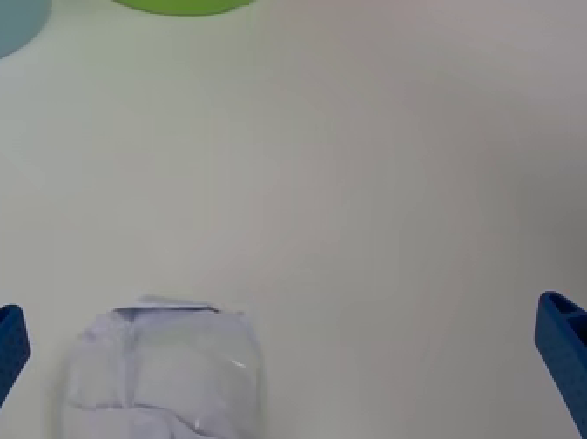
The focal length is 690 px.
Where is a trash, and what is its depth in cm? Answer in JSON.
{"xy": [161, 425], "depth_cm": 20.7}
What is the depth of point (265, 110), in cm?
40.5
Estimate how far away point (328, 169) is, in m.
0.374
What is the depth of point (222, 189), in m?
0.352
